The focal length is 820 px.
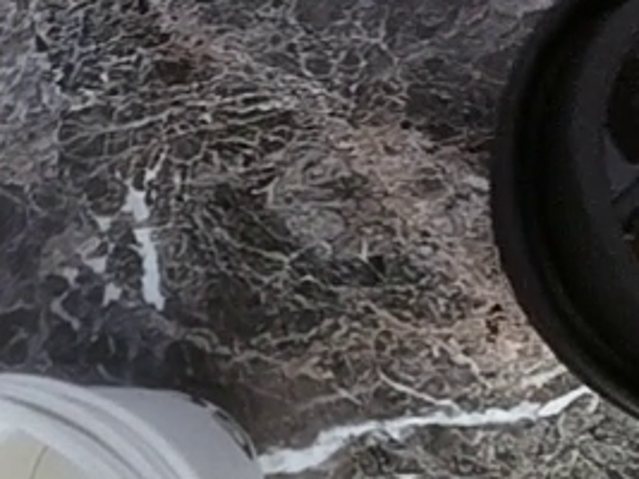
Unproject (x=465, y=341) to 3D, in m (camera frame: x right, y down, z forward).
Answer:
(0.044, 0.030, 0.245)

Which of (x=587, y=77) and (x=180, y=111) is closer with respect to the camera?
(x=587, y=77)

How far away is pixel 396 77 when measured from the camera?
254 mm

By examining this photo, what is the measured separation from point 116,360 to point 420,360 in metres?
0.096

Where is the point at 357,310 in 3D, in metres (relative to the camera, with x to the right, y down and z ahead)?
(0.012, 0.021, 0.249)

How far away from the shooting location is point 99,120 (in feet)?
0.859

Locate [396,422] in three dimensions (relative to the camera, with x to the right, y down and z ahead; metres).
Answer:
(0.024, 0.055, 0.245)

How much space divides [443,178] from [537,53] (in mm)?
110

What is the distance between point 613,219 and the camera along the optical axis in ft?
0.398

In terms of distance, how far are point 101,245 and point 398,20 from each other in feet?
0.392

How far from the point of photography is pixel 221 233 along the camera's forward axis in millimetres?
255

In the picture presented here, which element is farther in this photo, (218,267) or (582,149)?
(218,267)

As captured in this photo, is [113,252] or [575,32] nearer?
[575,32]

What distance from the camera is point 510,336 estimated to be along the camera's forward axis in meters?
0.244

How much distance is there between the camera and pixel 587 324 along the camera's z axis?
135mm

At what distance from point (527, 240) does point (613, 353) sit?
0.024 m

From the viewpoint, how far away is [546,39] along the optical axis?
0.460 feet

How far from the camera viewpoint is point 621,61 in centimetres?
12.7

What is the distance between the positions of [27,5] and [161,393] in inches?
5.64

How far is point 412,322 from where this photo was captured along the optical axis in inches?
9.74

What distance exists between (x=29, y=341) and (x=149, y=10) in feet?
0.385
